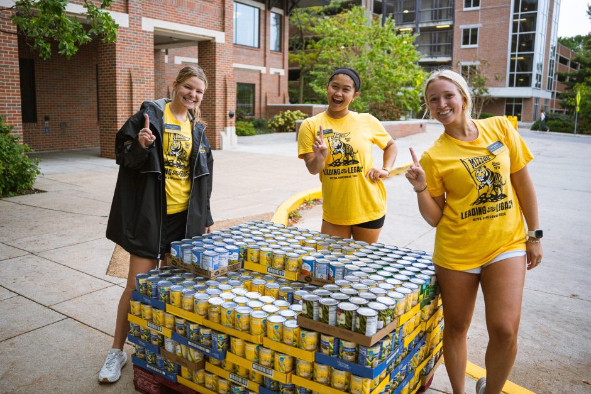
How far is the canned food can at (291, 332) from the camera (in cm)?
261.5
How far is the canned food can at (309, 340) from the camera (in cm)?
256.8
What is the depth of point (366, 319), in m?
2.422
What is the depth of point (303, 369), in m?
2.594
